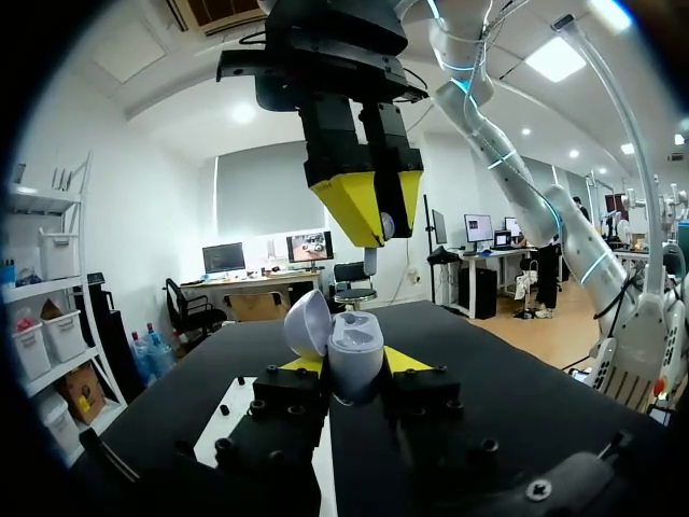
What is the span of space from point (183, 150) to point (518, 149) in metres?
5.28

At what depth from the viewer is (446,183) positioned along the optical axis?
2883 millimetres

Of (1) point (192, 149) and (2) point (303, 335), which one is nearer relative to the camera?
(2) point (303, 335)

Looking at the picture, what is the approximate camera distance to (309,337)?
0.09 metres

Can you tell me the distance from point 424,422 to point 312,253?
105.54 inches

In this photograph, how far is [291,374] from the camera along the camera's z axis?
8.2 centimetres

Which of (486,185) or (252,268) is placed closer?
(252,268)

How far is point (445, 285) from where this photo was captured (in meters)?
2.82

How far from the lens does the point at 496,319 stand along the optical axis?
2.07 meters

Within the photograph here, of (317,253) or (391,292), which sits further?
(391,292)

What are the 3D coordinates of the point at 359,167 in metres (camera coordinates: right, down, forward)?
(0.002, -0.040, 0.089)

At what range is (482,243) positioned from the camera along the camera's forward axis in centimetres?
257.6

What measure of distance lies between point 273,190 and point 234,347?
271.6cm

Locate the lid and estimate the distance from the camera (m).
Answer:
(306, 320), 0.097 m

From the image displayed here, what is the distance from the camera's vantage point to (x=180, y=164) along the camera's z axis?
2139 millimetres

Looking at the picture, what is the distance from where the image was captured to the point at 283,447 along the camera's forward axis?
4.8 centimetres

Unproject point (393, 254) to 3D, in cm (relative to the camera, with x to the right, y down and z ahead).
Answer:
(51.2, -10.8, 300.6)

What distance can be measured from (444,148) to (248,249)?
311.1 centimetres
